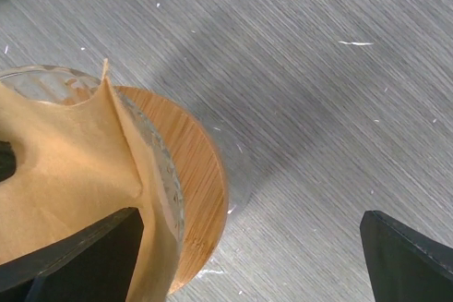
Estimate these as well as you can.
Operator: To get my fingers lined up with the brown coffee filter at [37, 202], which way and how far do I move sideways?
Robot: 77 mm to the left
